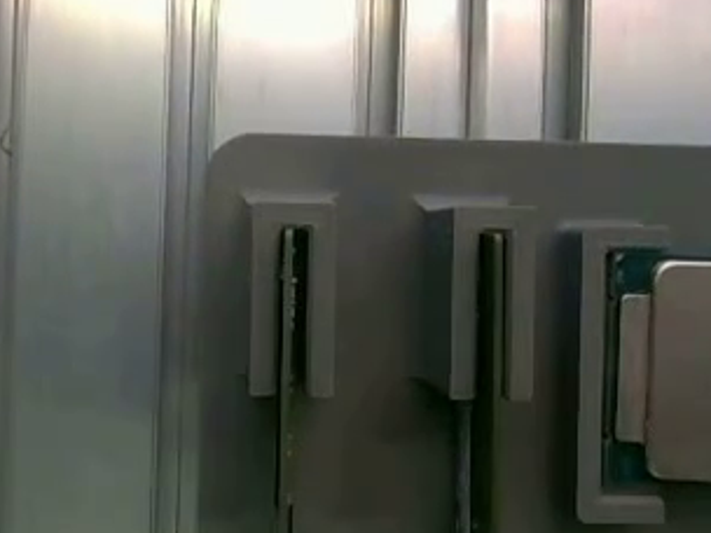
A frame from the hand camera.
From where this photo was taken, how far away is the ram at x=291, y=365?
[A] 0.081 m
[B] 0.171 m
[C] 0.748 m
[D] 0.357 m
Answer: B
From this vantage point, how far off is point x=518, y=260?
[A] 0.171 m
[B] 0.347 m
[C] 0.707 m
[D] 0.084 m
Answer: A
Give me the range from the camera to point x=464, y=188.
[A] 0.397 m
[B] 0.816 m
[C] 0.193 m
[D] 0.094 m
Answer: C
Give an estimate of the distance between point x=438, y=73 and the ram at x=291, y=365.
[A] 0.186 m
[B] 0.116 m
[C] 0.072 m
Answer: C
